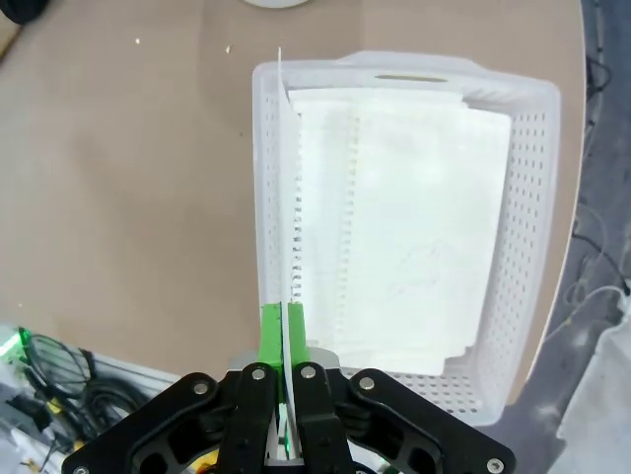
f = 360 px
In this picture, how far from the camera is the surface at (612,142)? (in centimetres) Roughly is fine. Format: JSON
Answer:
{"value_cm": 97}
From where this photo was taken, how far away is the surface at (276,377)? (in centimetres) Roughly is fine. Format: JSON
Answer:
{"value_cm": 10}
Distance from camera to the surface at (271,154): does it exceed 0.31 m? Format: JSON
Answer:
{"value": false}
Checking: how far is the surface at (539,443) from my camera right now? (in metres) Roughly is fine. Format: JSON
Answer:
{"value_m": 1.36}
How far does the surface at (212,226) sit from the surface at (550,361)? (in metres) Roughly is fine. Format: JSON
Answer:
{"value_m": 1.50}
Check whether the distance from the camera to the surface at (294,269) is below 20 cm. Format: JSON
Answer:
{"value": false}
